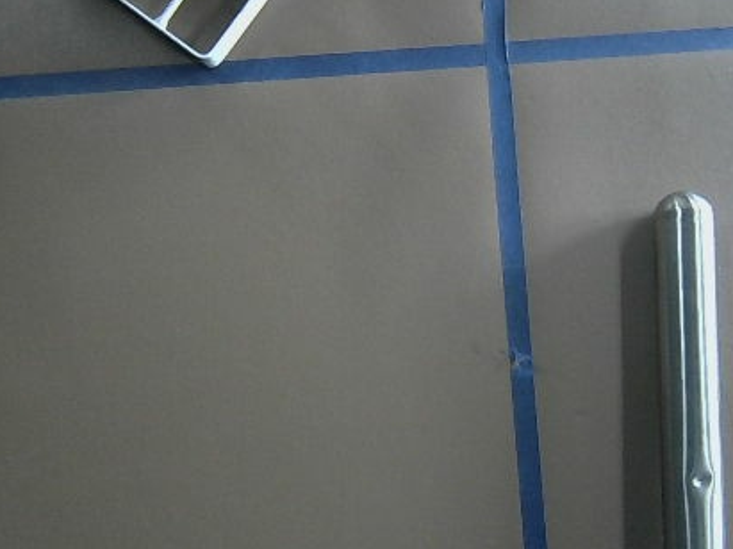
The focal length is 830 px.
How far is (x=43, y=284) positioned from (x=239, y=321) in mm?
85

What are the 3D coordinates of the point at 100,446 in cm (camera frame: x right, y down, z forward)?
(-11.3, 7.3, 36.0)

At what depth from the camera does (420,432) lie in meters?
0.355

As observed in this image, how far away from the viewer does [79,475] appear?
36.0cm

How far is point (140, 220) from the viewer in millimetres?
363

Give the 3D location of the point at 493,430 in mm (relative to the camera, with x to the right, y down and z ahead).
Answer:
(55, 67, 354)

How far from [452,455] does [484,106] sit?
15.2cm

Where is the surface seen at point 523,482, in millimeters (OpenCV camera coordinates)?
(68, 90, 353)

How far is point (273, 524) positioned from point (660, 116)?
0.244 meters

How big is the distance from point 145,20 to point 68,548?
0.226 meters

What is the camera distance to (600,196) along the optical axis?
1.169 ft

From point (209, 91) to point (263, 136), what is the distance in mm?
30

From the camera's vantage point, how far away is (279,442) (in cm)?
35.7

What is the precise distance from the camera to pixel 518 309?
1.167 ft

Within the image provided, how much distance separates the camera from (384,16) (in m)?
0.362

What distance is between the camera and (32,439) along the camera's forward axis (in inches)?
14.22

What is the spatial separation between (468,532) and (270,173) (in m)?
0.176

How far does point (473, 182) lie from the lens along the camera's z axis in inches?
14.11
